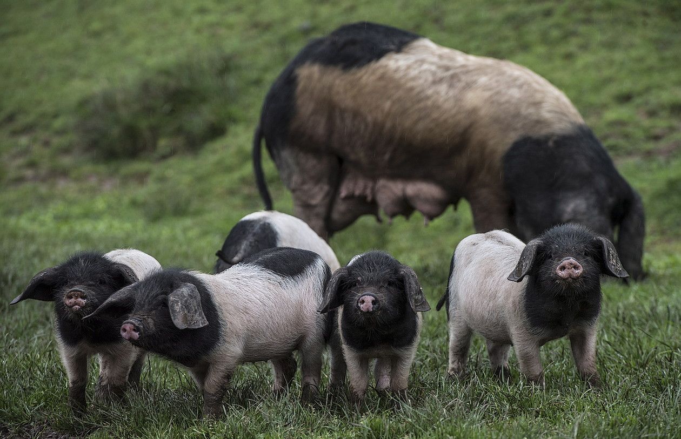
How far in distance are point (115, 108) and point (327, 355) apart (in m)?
24.1

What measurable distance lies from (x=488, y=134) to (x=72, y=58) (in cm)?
3044

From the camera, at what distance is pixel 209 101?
3316 cm

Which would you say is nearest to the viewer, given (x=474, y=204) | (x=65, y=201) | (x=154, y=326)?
(x=154, y=326)

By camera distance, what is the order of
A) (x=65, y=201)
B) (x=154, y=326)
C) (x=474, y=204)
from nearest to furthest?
(x=154, y=326), (x=474, y=204), (x=65, y=201)

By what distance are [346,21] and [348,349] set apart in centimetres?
2722

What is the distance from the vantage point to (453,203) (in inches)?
574

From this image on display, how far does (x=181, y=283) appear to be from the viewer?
7258 mm

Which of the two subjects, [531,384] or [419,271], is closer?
[531,384]

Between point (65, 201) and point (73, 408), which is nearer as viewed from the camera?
point (73, 408)

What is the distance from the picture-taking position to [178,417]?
25.0ft

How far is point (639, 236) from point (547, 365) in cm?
544

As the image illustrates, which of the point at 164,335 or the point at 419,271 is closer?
the point at 164,335

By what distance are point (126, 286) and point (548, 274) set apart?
1.99 metres

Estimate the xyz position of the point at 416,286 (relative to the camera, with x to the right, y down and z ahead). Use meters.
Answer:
(0.35, 0.31, 7.38)

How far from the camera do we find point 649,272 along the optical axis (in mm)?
15672

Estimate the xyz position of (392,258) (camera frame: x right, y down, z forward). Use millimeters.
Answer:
(254, 194, 7781)

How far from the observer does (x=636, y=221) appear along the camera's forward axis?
14.0 meters

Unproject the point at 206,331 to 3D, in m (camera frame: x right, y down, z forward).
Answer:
(-0.61, 0.51, 7.21)

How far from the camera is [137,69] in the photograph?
36.6 meters

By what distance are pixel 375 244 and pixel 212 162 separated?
10.6 metres

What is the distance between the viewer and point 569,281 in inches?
286

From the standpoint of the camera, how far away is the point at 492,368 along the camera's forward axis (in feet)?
29.9
